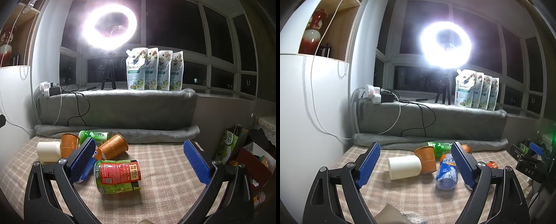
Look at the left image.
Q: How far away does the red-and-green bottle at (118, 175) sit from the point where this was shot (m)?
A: about 0.180 m
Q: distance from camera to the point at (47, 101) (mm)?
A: about 393 mm
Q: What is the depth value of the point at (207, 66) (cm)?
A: about 113.1 cm
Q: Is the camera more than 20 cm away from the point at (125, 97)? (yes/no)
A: yes
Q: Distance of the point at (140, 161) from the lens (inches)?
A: about 12.4 in
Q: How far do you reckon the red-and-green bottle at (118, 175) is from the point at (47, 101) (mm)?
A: about 503 mm
